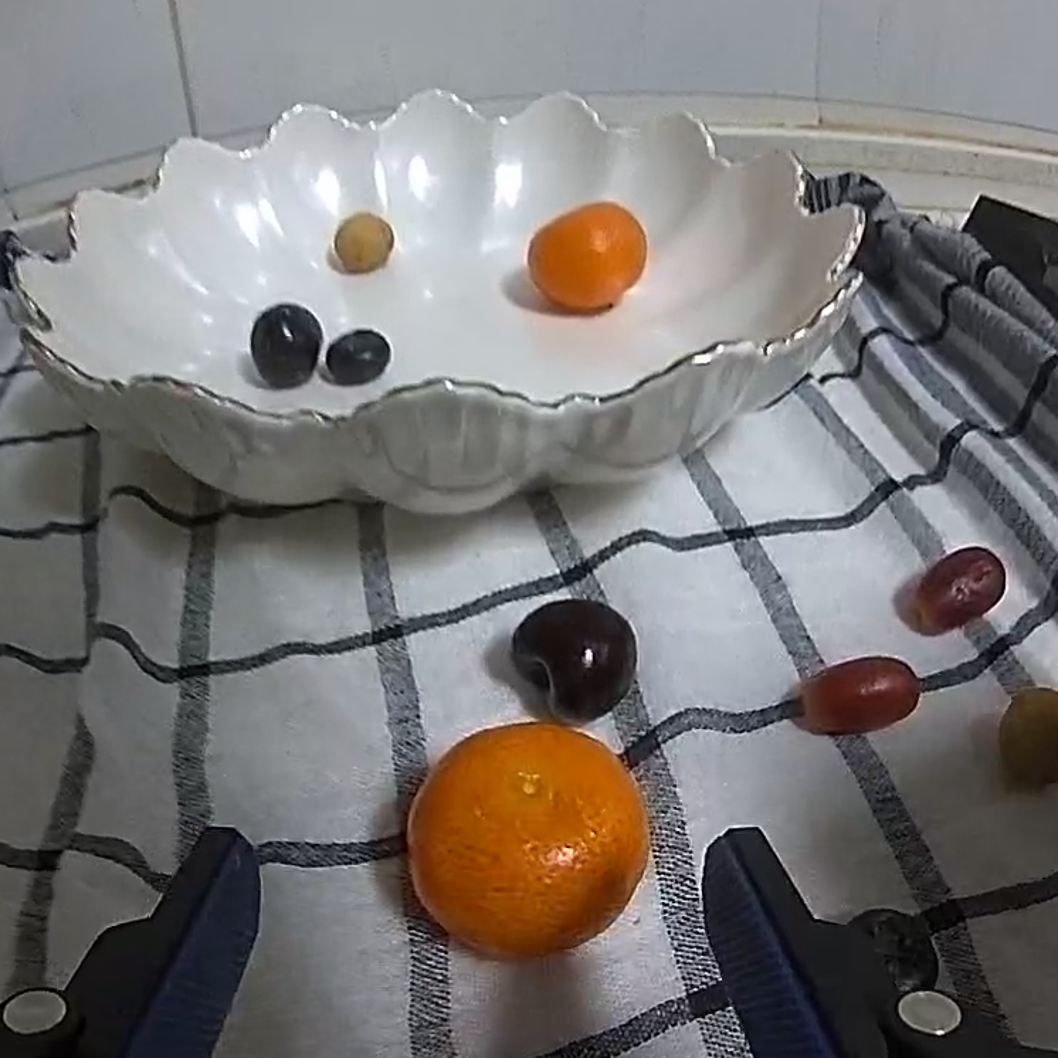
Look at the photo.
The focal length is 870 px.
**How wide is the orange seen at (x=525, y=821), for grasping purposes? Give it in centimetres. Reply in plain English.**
Around 4.3 centimeters across.

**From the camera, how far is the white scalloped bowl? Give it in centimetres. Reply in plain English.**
Looks like 18.9 centimeters.

